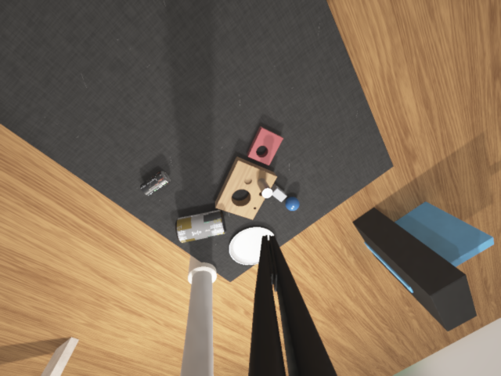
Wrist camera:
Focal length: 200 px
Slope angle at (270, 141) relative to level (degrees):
0
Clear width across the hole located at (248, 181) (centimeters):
1.9
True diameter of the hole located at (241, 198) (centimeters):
5.2
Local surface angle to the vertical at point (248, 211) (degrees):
90
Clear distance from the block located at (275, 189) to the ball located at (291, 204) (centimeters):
1.7
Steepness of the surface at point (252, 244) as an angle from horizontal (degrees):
0
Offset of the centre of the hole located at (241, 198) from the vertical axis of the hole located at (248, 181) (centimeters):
5.1
